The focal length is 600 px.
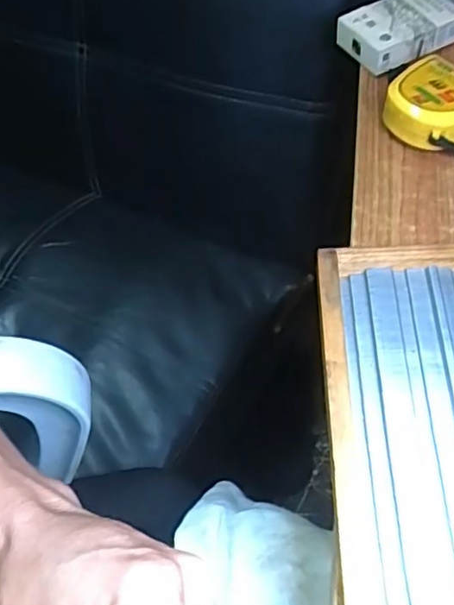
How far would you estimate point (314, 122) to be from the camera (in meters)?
0.744

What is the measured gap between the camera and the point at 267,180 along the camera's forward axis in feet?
2.653

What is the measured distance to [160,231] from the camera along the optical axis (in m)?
0.899

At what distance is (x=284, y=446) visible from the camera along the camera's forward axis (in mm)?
1004

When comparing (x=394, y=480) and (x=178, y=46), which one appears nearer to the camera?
(x=394, y=480)

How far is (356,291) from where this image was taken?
367 mm

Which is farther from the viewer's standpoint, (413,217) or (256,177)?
(256,177)

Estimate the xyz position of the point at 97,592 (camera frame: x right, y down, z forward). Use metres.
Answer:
(-0.049, 0.109, 0.223)

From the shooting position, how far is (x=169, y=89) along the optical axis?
0.814 meters

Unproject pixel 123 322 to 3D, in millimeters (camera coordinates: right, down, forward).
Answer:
(-135, 27, 804)

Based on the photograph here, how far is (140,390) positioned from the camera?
759mm

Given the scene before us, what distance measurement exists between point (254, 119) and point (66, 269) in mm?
337

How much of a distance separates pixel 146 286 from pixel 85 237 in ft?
0.457

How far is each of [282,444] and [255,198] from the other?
1.385ft

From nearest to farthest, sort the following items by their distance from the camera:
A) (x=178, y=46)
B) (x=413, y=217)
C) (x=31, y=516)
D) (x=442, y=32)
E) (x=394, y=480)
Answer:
(x=31, y=516)
(x=394, y=480)
(x=413, y=217)
(x=442, y=32)
(x=178, y=46)

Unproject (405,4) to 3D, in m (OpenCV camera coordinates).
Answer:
(0.146, -0.243, 0.502)

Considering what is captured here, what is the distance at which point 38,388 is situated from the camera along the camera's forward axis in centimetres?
50.0

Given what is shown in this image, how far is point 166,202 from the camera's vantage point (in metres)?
0.904

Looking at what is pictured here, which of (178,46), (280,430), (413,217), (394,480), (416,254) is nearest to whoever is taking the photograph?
(394,480)

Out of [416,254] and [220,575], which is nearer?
[416,254]

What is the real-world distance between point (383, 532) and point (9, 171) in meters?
0.979

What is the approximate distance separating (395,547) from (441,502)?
32 millimetres

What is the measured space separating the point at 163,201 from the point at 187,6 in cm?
26.3
